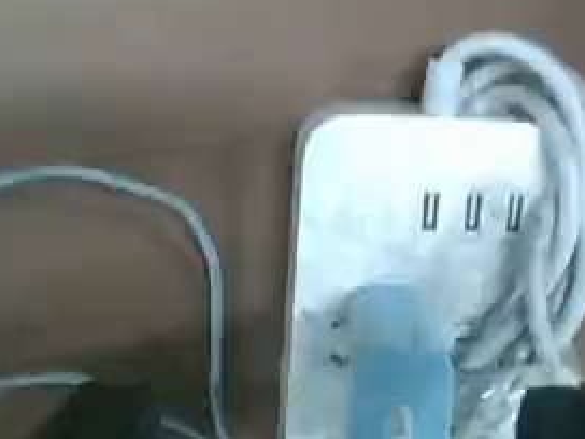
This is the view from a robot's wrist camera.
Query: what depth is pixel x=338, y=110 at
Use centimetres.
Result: Around 25.8 centimetres.
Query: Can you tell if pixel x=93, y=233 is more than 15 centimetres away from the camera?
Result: yes
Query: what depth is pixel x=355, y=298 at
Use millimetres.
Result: The depth is 258 millimetres.
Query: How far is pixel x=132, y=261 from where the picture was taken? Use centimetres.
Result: Roughly 27.0 centimetres from the viewpoint.
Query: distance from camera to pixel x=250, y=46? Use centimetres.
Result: 26.1 centimetres, roughly.
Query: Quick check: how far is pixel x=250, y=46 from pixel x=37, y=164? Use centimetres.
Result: Close to 7.2 centimetres.
